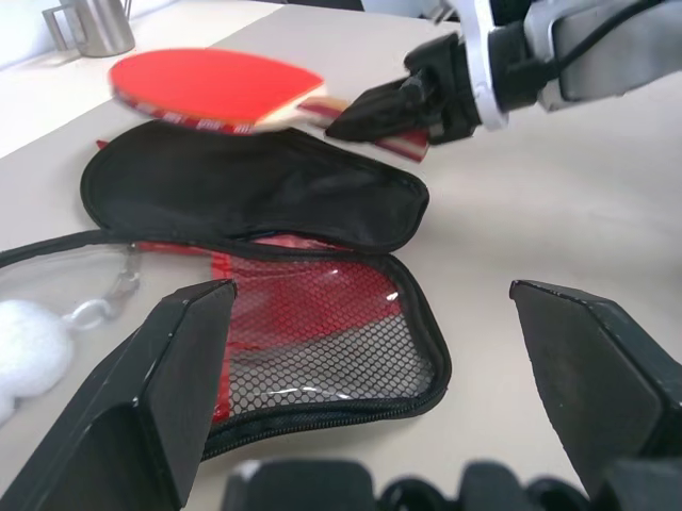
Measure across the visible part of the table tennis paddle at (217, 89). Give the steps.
True size ~ 16.2 cm
Edge pixels: (110, 73), (342, 109)
Size in pixels = sqrt((342 - 110)**2 + (109 - 73)**2) = 235 px
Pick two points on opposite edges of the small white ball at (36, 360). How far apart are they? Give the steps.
True size ~ 4.6 cm
Edge pixels: (36, 303), (36, 395)
Size in pixels = 395 - 303 = 92 px
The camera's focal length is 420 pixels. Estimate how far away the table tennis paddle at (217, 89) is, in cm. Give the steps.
Depth = focal length * true size / size in pixels = 420 * 16.2 / 235 = 29.0 cm
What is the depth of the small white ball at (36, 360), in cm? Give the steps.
Depth = focal length * true size / size in pixels = 420 * 4.6 / 92 = 21.0 cm
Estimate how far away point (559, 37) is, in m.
0.211
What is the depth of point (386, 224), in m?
0.279
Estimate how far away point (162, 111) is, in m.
0.261
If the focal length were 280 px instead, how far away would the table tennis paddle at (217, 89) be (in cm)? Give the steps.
Depth = focal length * true size / size in pixels = 280 * 16.2 / 235 = 19.3 cm
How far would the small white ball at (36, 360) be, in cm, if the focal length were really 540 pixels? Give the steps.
Depth = focal length * true size / size in pixels = 540 * 4.6 / 92 = 27.0 cm
